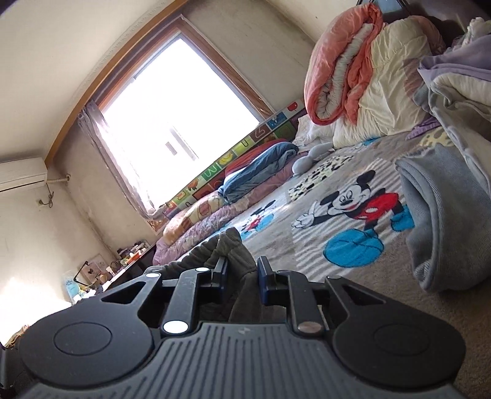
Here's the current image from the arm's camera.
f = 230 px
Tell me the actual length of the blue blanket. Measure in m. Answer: 0.55
